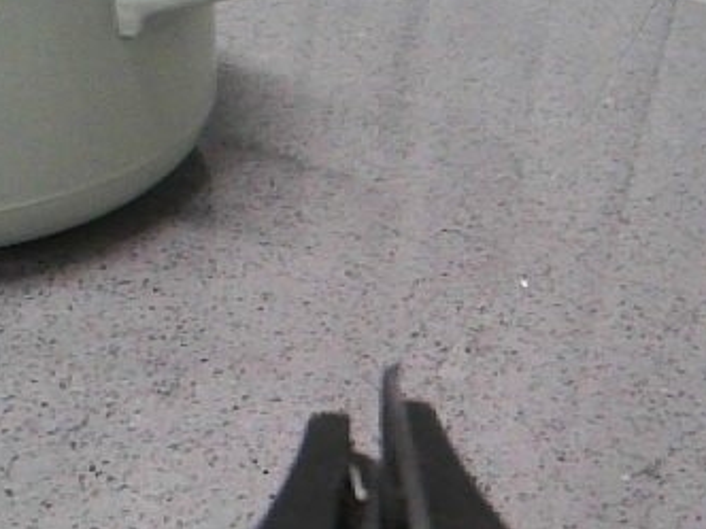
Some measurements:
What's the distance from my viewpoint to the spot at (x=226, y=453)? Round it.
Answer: 36 centimetres
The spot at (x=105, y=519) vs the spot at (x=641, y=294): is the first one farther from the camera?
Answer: no
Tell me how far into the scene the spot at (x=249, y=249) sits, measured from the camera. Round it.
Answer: 46 centimetres
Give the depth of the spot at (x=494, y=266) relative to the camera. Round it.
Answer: 46 centimetres
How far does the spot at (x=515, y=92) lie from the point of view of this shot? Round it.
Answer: 61 centimetres
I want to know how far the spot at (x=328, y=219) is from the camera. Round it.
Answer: 48 centimetres
